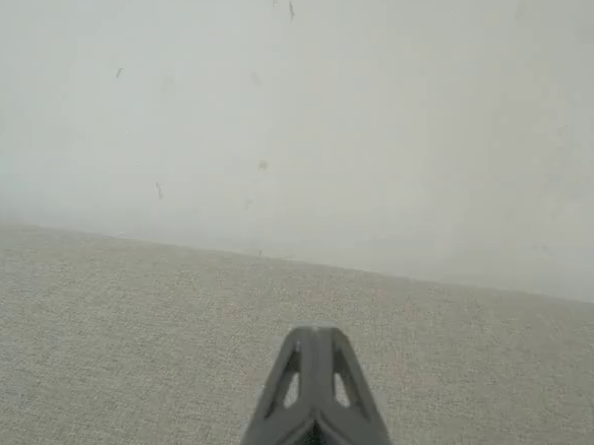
is pixel [493, 13] behind pixel [100, 434] depth-wise
(yes/no)
=> yes
is pixel [138, 152] behind pixel [571, 19] depth-wise
(yes/no)
=> yes
is pixel [80, 379] behind pixel [370, 111] depth-wise
(yes/no)
=> no
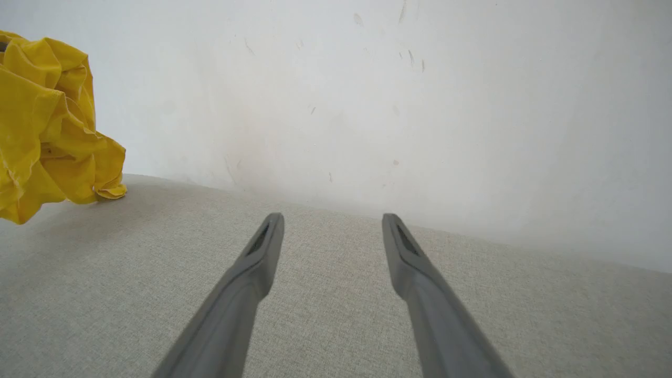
is the bench near [336, 315] behind the shirt near [46, 121] depth-wise
(yes/no)
=> no
is pixel [105, 362] behind pixel [145, 217] depth-wise
(yes/no)
=> no
is pixel [503, 95] behind pixel [224, 287] depth-wise
(yes/no)
=> yes
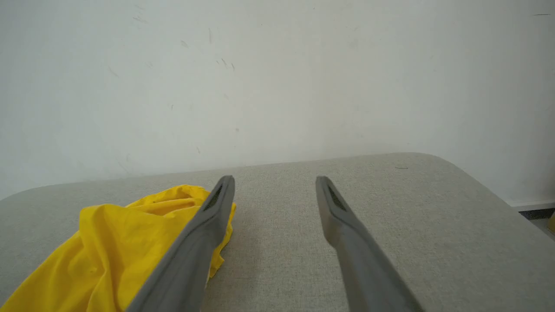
is pixel [441, 226] behind the garment near [112, 247] depth-wise
(yes/no)
=> yes
is pixel [239, 222] behind pixel [189, 142] depth-wise
(yes/no)
=> no
is pixel [157, 183] behind pixel [228, 130] depth-wise
(yes/no)
=> no
